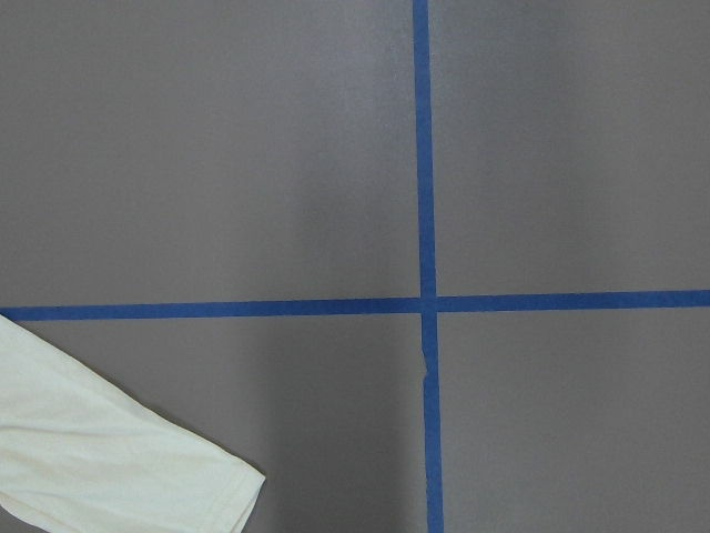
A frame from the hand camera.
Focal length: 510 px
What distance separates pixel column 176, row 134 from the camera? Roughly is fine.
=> 36 centimetres
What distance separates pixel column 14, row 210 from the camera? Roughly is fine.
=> 38 centimetres
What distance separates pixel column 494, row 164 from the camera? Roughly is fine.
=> 33 centimetres
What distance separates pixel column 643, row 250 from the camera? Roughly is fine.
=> 31 centimetres
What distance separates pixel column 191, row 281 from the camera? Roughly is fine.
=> 35 centimetres
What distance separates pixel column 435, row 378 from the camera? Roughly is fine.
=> 32 centimetres
